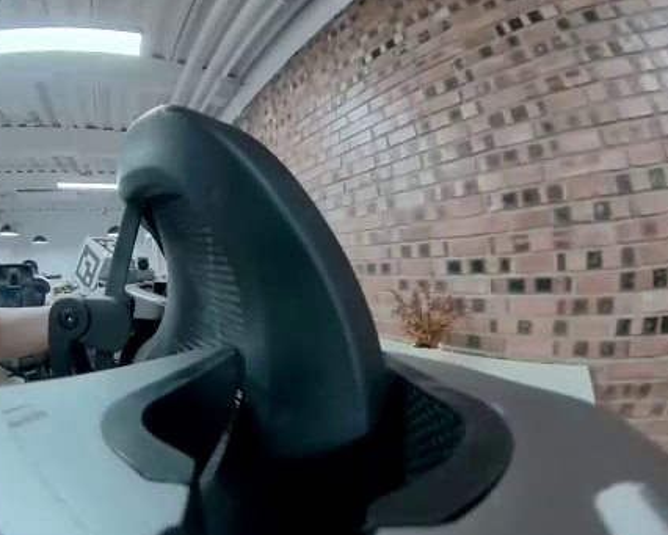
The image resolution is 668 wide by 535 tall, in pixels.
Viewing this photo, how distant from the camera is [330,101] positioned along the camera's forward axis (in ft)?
3.255

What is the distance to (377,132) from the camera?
85.3 cm

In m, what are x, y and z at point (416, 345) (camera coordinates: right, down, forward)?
(0.238, 0.228, 0.676)

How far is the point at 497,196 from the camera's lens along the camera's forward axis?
617 millimetres

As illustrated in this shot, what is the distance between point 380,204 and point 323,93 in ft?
2.227

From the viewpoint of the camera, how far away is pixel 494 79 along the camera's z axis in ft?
1.736

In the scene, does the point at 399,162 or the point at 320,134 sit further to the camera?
the point at 320,134

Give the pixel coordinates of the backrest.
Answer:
(257, 300)

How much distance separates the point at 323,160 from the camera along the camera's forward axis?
3.537 ft

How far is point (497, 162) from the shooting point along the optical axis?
1.951 ft

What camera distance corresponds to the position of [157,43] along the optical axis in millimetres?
1119

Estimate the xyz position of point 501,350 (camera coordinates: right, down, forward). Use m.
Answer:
(0.516, 0.266, 0.665)

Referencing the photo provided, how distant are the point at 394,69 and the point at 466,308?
3.007 ft

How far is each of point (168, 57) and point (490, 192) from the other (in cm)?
262.9

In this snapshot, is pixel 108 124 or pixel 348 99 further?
pixel 108 124

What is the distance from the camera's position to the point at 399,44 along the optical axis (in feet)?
2.289

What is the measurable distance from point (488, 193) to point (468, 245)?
168mm

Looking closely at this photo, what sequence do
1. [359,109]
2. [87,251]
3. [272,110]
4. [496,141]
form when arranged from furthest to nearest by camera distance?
[272,110] > [359,109] > [496,141] > [87,251]
